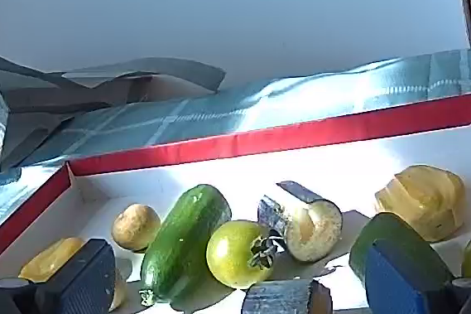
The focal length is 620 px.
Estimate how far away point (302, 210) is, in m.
0.30
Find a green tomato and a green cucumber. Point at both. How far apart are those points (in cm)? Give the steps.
Green tomato: at (239, 256), depth ~ 29.2 cm
Green cucumber: at (175, 268), depth ~ 30.5 cm
Difference in the image plane ~ 3.4 cm
Depth difference = 30.5 - 29.2 = 1.3 cm
Distance = sqrt(difference in the image plane**2 + depth difference**2) = sqrt(3.4**2 + 1.3**2) = 3.6 cm
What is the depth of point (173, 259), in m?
0.31
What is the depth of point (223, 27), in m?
0.77
